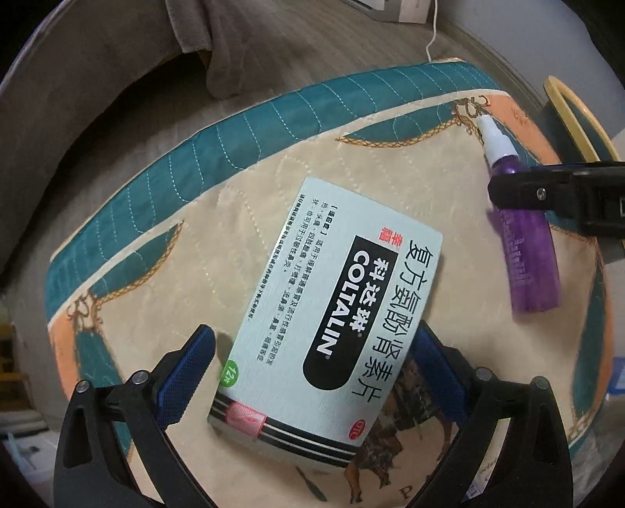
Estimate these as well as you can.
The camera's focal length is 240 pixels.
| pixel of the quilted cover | column 188, row 242 |
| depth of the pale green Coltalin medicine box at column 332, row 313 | 9 centimetres |
